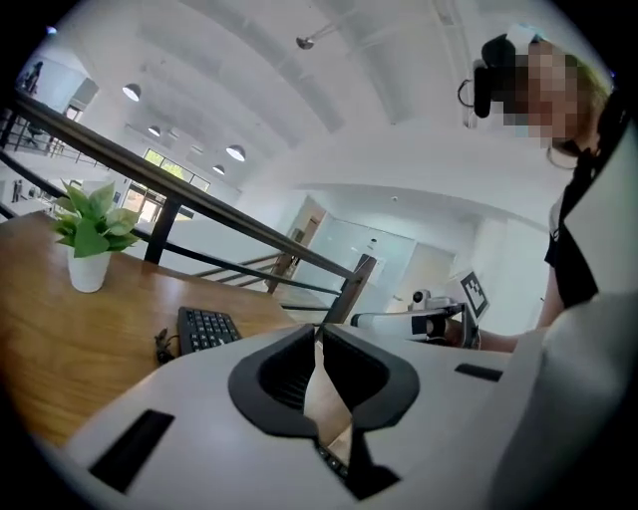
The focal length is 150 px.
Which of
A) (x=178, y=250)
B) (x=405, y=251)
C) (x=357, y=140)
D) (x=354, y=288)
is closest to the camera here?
(x=178, y=250)

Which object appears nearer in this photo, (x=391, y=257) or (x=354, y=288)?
(x=354, y=288)

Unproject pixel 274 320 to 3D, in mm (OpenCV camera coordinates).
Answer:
(-154, 244, 504)

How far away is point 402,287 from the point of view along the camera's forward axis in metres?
3.083

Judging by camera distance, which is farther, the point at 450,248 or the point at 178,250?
the point at 450,248

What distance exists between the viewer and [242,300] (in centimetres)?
51.8

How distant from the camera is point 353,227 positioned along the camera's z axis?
4187mm

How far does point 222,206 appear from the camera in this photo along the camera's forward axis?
1.700 ft

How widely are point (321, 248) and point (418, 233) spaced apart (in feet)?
8.520

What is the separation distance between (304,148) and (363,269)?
3.484 m

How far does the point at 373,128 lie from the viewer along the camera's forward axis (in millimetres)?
2292

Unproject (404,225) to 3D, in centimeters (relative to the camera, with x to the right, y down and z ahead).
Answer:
(203.5, -63.1, 325.2)

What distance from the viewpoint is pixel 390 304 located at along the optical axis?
3066 millimetres

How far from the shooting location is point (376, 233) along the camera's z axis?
379.9 cm

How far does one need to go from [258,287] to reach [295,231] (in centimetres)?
116.4

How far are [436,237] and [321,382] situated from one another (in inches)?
146.11

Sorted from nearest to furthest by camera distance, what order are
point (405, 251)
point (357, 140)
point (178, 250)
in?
point (178, 250) → point (357, 140) → point (405, 251)

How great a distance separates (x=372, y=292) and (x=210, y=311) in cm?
348.9

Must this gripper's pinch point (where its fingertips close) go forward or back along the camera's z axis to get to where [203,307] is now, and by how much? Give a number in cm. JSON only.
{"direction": "forward", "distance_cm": 24.0}

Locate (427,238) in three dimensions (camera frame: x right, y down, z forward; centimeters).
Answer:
(253.9, -32.0, 306.1)

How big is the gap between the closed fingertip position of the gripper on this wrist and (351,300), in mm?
1625

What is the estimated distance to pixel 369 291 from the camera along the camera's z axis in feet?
11.154

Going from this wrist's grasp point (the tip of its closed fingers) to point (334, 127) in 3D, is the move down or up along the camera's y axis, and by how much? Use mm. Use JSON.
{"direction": "up", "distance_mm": 2811}

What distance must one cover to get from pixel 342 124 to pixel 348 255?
3.114 metres

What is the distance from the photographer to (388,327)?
128 millimetres

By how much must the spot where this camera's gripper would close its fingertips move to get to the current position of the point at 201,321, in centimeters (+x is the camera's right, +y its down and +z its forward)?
(-26.8, 10.2, 16.3)
